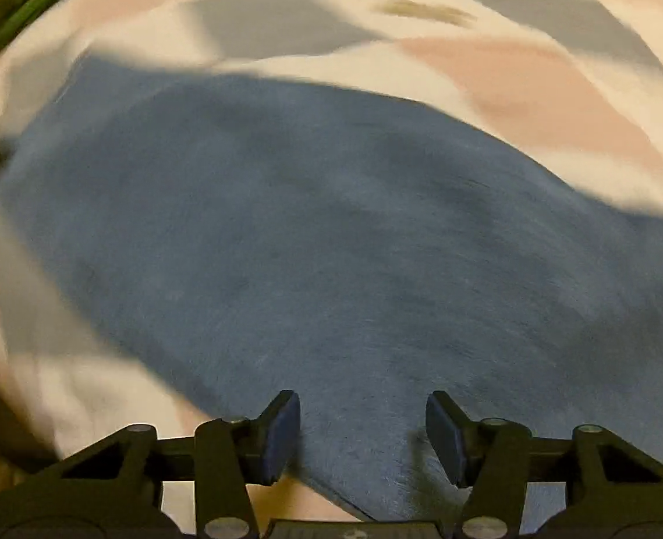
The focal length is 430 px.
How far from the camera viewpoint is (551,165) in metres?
0.232

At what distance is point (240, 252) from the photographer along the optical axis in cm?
24.1

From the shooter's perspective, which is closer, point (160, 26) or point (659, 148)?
point (659, 148)

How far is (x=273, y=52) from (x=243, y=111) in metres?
0.067

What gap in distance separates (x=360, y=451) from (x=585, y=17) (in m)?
0.392

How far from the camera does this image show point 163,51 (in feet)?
1.116

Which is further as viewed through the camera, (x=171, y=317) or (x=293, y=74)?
(x=293, y=74)

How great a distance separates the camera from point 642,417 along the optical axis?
0.170m

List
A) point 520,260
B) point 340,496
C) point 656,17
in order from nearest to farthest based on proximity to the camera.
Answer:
point 340,496
point 520,260
point 656,17

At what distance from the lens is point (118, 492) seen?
6.1 centimetres

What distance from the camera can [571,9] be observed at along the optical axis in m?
0.300

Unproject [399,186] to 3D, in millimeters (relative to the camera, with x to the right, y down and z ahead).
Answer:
(37, -47, 242)

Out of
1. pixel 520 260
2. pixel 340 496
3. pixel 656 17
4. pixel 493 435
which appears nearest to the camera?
pixel 493 435

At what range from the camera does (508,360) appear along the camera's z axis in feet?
0.649

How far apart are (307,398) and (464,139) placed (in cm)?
17.1

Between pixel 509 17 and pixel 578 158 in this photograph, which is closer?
pixel 578 158

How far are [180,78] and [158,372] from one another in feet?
0.766

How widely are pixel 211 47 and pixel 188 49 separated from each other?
0.023 m

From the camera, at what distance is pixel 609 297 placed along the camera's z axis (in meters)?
0.199

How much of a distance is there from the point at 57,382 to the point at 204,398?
11.6 centimetres

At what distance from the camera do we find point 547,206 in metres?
0.220

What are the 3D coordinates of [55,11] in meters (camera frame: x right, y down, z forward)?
(-0.399, -0.378, 0.452)

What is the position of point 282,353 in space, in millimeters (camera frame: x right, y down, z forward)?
(-25, 42, 214)
